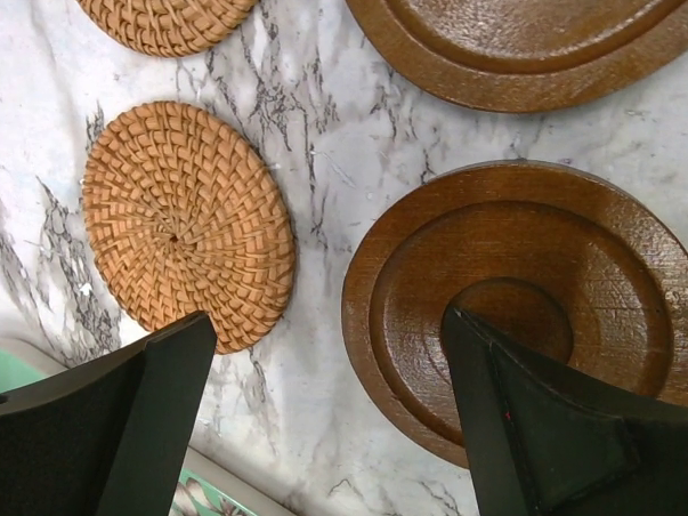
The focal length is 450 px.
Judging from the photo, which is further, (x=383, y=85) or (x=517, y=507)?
(x=383, y=85)

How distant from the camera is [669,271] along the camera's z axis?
110 millimetres

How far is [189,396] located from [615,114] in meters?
0.141

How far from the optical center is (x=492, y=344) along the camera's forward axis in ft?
0.351

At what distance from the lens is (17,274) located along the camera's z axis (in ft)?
0.808

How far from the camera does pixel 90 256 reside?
21.9cm

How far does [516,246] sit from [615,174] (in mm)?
34

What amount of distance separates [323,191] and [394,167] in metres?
0.028

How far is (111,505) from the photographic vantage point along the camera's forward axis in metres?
0.084

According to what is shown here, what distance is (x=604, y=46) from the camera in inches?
4.30

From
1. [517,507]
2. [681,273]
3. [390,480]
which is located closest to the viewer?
[517,507]

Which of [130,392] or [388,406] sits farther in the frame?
[388,406]

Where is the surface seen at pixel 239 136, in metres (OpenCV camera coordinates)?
(-0.038, -0.044, 0.162)

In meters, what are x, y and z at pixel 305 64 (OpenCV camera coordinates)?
(-0.013, -0.064, 0.149)

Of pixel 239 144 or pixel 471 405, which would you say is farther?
pixel 239 144

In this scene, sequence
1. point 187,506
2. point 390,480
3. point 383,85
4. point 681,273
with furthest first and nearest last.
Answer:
point 187,506
point 390,480
point 383,85
point 681,273

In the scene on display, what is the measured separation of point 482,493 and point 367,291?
68 mm

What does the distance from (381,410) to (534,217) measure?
8.7 cm

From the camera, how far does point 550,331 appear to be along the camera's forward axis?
130 millimetres

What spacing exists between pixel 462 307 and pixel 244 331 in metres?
0.093

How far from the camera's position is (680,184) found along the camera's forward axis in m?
0.119

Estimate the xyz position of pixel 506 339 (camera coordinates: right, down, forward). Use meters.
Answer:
(0.041, 0.020, 0.111)

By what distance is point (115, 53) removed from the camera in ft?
0.581
